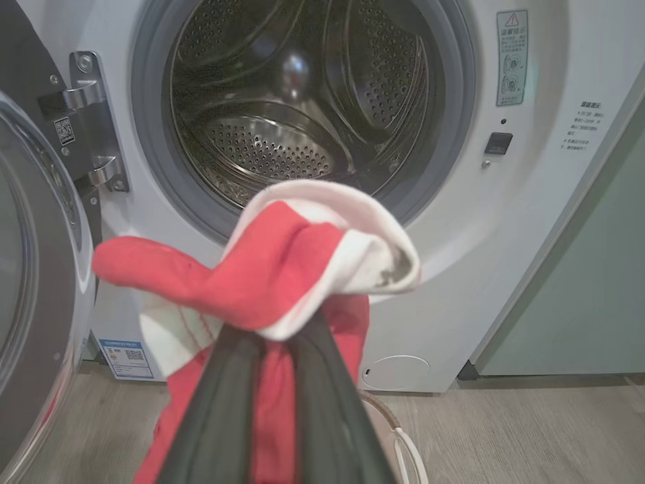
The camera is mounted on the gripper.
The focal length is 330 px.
Prompt: Which one is closer to the lens, the spot at pixel (593, 169) or the spot at pixel (220, 99), in this image?
Response: The spot at pixel (593, 169)

Prompt: Need depth of the spot at pixel (604, 395) from the camera.
Response: 71.4 centimetres

Prompt: The spot at pixel (441, 363) and the spot at pixel (555, 265): which one is nearer to the camera?
Response: The spot at pixel (555, 265)

Prompt: distance camera the spot at pixel (617, 303)
Response: 51.6 centimetres

